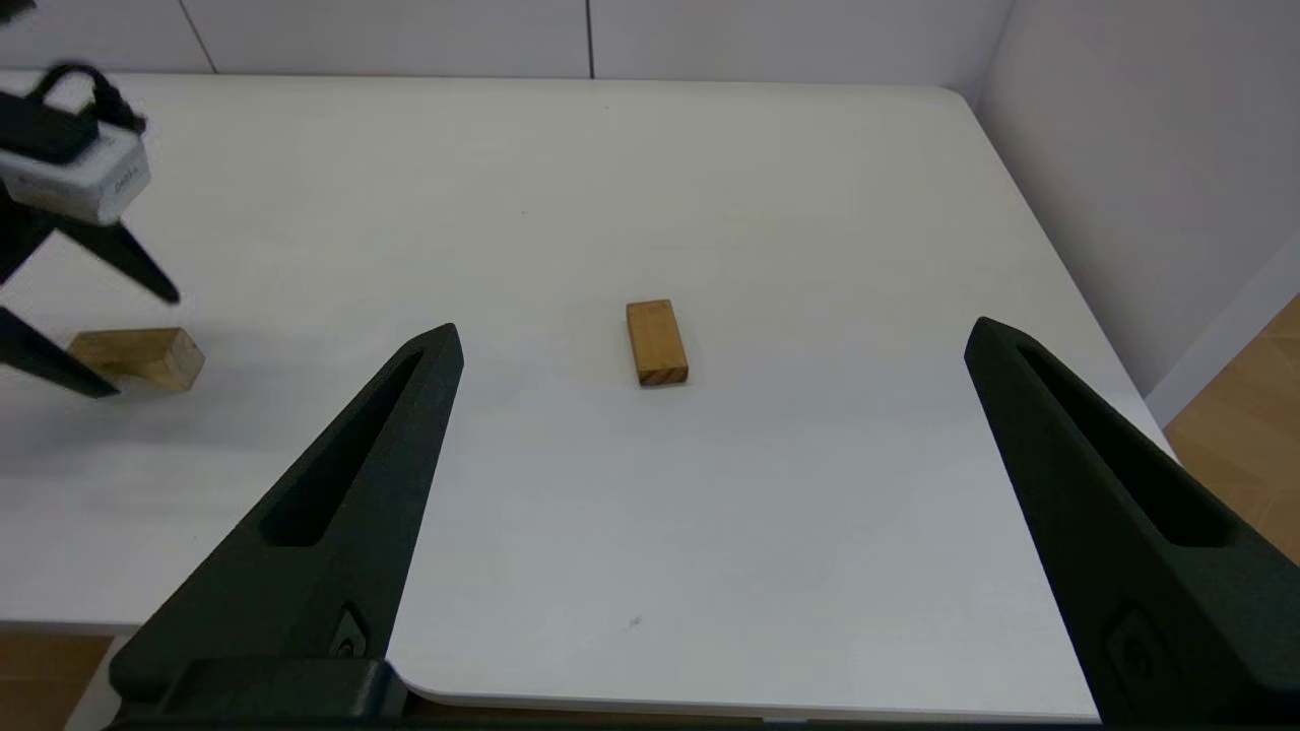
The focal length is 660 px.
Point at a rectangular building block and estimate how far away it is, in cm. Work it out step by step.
Position in the image: (657, 341)
Endpoints: (632, 348), (680, 338)
Apparent span = sqrt((680 - 632)**2 + (348 - 338)**2) = 49 px
Actual span ~ 3.0 cm
Depth = focal length * actual span / apparent span = 660 * 3.0 / 49 = 40.4 cm
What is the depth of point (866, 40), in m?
0.642
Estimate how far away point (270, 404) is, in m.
0.383
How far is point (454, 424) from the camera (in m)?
0.371
